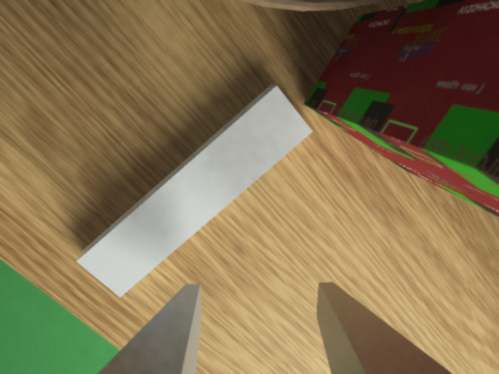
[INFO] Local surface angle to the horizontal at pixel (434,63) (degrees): 90
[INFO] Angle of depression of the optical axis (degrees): 70
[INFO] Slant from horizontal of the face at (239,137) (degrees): 0
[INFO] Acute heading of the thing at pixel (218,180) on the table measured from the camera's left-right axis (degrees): 40
